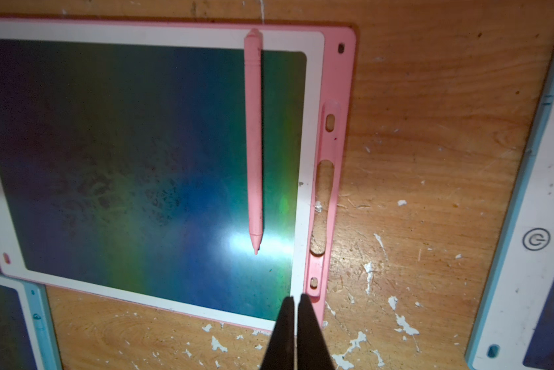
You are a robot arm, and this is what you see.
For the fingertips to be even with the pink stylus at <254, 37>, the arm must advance 0.08 metres.
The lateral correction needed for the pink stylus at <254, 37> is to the left.
